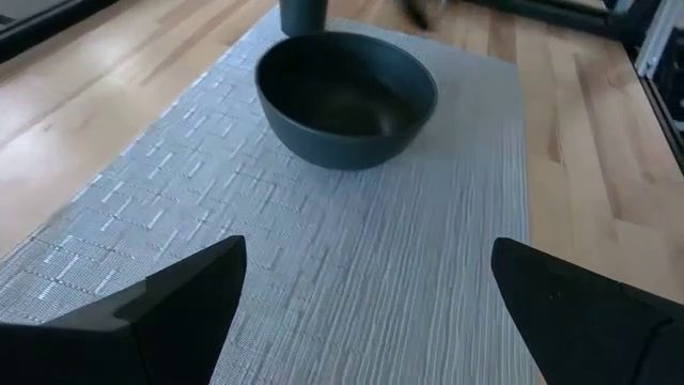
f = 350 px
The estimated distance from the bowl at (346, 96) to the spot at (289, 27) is 0.172 metres.
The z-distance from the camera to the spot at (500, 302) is 0.264 metres.
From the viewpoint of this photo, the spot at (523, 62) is 0.500 metres away.
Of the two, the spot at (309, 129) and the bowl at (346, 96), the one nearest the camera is the spot at (309, 129).
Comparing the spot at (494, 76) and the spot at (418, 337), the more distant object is the spot at (494, 76).
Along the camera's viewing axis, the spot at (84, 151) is 0.302 metres out.
